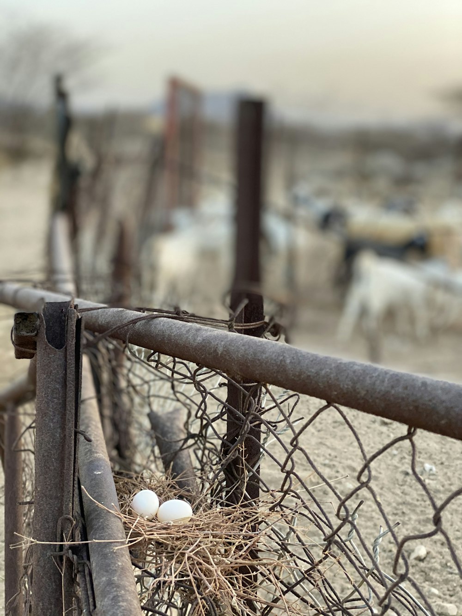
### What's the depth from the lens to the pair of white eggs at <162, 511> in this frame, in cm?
94.4

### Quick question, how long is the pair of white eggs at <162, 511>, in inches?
2.4

